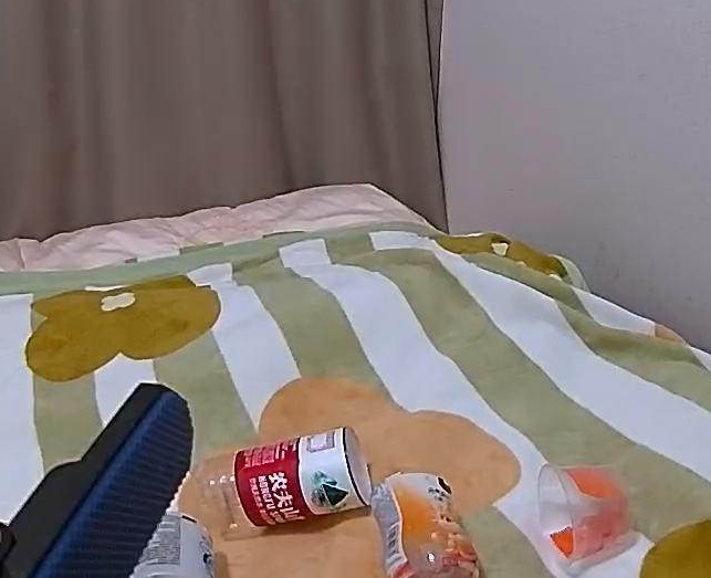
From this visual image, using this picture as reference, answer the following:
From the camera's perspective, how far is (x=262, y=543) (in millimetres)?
469

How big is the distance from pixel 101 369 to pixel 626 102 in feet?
2.11

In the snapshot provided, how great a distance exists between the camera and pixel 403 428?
22.20 inches

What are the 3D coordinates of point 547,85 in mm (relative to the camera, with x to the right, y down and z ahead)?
(249, -265, 837)

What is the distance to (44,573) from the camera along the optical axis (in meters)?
0.07

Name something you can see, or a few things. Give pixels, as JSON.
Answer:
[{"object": "orange-labelled clear bottle", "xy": [427, 540]}]

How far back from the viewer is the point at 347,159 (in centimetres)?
118.0

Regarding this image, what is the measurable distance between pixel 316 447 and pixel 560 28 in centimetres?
60.1

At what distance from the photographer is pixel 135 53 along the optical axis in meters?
1.02

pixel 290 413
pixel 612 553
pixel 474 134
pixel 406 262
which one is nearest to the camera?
pixel 612 553

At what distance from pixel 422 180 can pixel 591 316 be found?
0.57 meters

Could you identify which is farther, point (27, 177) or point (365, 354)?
point (27, 177)

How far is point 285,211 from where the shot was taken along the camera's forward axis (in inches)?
45.37

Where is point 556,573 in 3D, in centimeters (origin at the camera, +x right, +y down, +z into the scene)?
(12.6, 19.5, 41.7)

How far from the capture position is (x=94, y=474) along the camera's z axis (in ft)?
0.30

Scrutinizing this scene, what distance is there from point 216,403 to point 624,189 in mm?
520

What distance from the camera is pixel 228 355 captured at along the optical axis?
2.161 feet

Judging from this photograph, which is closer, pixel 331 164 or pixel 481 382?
pixel 481 382
